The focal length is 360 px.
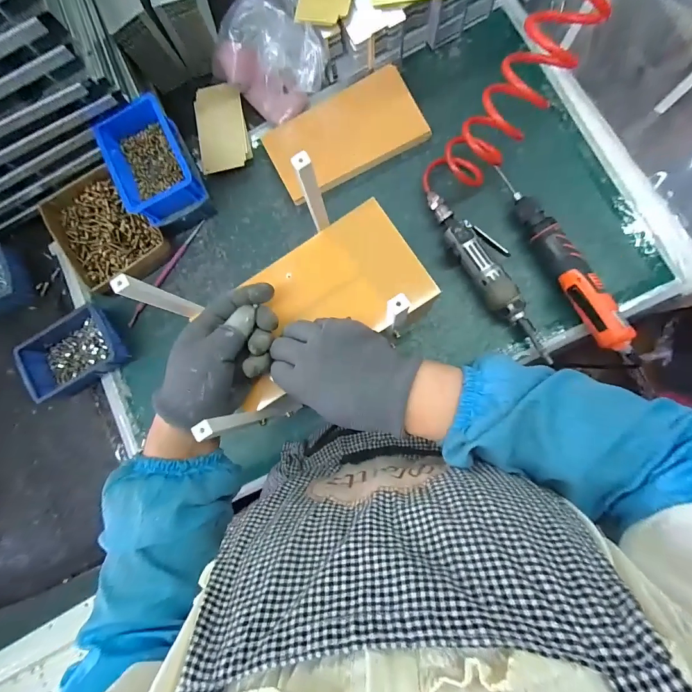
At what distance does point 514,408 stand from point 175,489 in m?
0.256

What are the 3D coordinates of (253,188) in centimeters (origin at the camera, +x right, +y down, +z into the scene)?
(-14.9, -25.1, 56.7)

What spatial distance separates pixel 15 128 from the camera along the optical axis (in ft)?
1.518

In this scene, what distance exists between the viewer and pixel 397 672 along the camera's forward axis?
6.40 inches

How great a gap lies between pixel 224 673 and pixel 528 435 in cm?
22.3

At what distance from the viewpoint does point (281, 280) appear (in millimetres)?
366

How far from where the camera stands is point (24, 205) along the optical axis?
1.884ft

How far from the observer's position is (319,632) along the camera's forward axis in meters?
0.180

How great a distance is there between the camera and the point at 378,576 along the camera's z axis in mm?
195

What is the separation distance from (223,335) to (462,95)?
1.734ft

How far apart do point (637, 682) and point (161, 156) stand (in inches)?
26.59

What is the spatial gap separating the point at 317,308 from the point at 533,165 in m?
0.419

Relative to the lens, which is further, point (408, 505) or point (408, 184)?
point (408, 184)

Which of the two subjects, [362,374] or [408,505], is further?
[362,374]

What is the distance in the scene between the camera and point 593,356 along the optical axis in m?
1.139

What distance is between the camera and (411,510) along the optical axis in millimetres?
231

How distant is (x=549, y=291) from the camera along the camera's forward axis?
520 millimetres

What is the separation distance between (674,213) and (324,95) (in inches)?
20.86

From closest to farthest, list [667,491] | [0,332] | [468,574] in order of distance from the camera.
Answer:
[468,574], [667,491], [0,332]

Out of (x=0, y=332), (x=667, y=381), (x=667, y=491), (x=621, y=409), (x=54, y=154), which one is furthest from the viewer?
(x=667, y=381)

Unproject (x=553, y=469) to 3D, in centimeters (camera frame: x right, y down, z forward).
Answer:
(14.2, 8.5, 26.0)

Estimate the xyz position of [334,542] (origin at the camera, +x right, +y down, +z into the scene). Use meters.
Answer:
(-0.008, 0.120, 0.228)

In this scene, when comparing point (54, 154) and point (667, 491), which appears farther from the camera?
point (54, 154)
